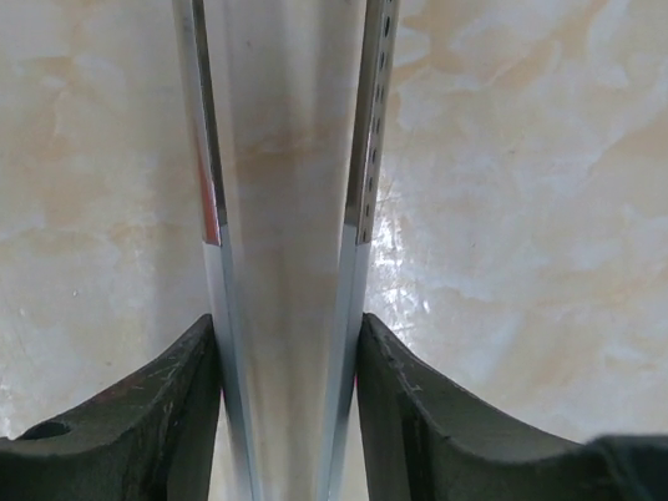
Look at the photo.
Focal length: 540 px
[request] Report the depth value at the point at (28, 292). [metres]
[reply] 0.140
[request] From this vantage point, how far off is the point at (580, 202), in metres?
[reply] 0.157
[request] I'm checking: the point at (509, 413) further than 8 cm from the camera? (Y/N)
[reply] Y
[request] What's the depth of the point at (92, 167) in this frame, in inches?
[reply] 5.3
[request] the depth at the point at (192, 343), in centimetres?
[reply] 11.4
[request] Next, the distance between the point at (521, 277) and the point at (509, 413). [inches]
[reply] 1.8
